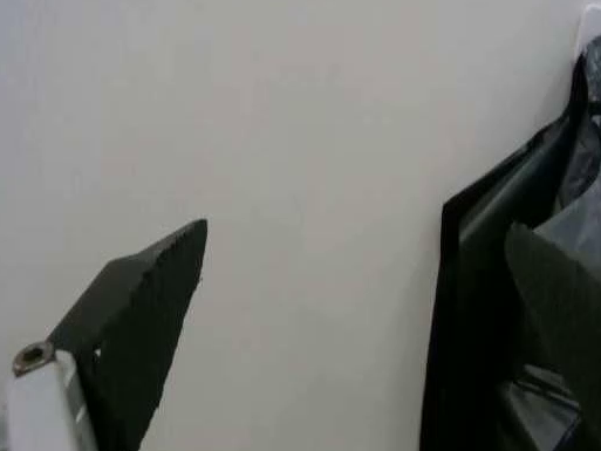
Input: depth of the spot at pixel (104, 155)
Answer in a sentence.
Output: The depth is 0.430 meters.
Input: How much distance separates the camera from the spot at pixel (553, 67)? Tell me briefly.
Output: Around 0.413 meters.
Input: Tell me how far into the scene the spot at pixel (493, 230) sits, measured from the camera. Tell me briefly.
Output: Estimated at 0.398 meters.
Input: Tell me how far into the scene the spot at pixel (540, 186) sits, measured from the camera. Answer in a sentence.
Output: It's roughly 0.398 meters from the lens.
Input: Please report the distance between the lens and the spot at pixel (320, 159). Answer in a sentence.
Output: I'd say 0.430 meters.
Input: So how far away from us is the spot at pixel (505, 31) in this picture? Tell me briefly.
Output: Depth: 0.410 meters.
